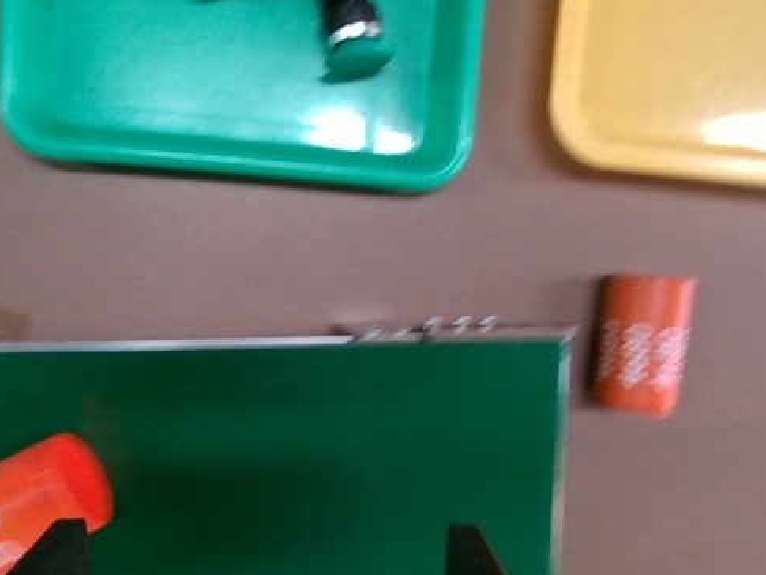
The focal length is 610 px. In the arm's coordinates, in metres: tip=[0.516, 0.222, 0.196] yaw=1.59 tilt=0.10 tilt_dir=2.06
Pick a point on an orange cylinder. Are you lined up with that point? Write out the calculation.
Orange cylinder: at (648, 307)
Spot straight below the gripper: (264, 422)
Error right in the picture ≈ 0.228 m
Error up in the picture ≈ 0.048 m
Picture right, in the arm's axes = (cos(yaw), sin(yaw)) = (cos(1.59), sin(1.59)) = (-0.019, 1.000)
Picture up, in the arm's axes = (-sin(yaw), cos(yaw)) = (-1.000, -0.019)
Move = error right × picture right + error up × picture up = 0.228 × (-0.019, 1.000) + 0.048 × (-1.000, -0.019) = (-0.052, 0.227) m
Target = tip + move = (0.516, 0.222) + (-0.052, 0.227) = (0.464, 0.449) m
Distance to move = √((-0.052)² + 0.227²) = 0.233 m
Lined up (within 0.02 m)? 0.233 ≥ 0.02, so no
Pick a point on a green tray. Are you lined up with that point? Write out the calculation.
Green tray: at (131, 70)
Spot straight below the gripper: (264, 422)
Error right in the picture ≈ -0.068 m
Error up in the picture ≈ 0.185 m
Picture right, in the arm's axes = (cos(yaw), sin(yaw)) = (cos(1.59), sin(1.59)) = (-0.019, 1.000)
Picture up, in the arm's axes = (-sin(yaw), cos(yaw)) = (-1.000, -0.019)
Move = error right × picture right + error up × picture up = -0.068 × (-0.019, 1.000) + 0.185 × (-1.000, -0.019) = (-0.184, -0.072) m
Target = tip + move = (0.516, 0.222) + (-0.184, -0.072) = (0.332, 0.150) m
Distance to move = √((-0.184)² + (-0.072)²) = 0.198 m
Lined up (within 0.02 m)? 0.198 ≥ 0.02, so no
